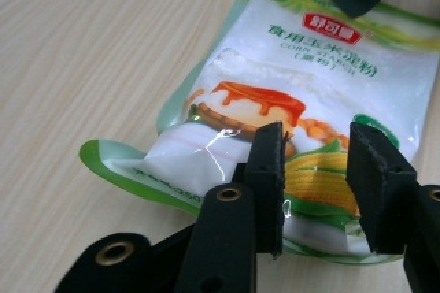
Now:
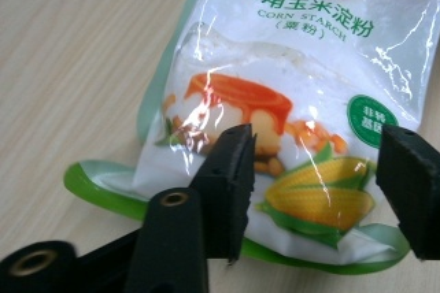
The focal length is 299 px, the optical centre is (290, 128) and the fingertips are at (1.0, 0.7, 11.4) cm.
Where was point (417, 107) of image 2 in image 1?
[414, 132]
